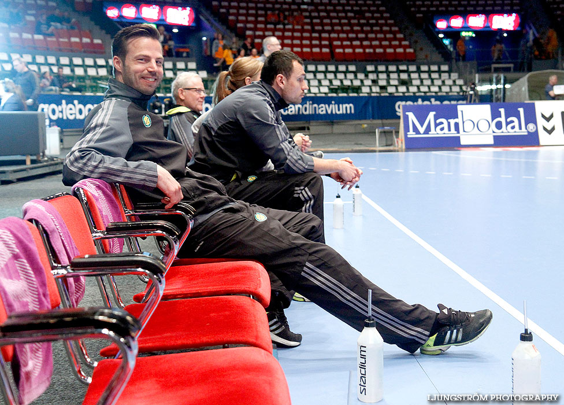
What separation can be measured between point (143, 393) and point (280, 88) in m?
2.32

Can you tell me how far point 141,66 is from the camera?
97.0 inches

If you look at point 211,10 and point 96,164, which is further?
point 211,10

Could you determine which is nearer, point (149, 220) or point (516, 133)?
point (149, 220)

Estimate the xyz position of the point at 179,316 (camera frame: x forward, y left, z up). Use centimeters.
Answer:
(176, 33, -37)

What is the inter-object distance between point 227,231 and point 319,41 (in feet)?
70.8

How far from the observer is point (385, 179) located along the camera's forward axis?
8422 mm

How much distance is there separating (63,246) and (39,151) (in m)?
8.81

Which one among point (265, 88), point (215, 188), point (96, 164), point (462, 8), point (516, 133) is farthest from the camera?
point (462, 8)

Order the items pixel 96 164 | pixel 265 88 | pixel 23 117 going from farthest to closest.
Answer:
pixel 23 117
pixel 265 88
pixel 96 164

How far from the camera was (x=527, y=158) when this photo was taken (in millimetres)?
10656

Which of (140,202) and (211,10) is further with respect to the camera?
(211,10)

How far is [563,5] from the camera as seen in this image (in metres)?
25.7

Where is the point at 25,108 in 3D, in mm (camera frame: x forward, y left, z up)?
(10617, 5009, 1835)

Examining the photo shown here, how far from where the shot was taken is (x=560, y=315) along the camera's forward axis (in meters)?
2.75

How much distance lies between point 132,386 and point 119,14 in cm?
2285

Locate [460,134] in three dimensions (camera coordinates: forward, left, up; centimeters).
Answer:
(1344, -441, 168)

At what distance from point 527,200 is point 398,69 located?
1618cm

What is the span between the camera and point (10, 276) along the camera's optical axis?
117cm

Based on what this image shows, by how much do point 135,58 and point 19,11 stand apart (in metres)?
19.1

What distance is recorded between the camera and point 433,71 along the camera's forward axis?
21547 mm

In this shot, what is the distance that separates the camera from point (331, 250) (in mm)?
2266

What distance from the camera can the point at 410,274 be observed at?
140 inches
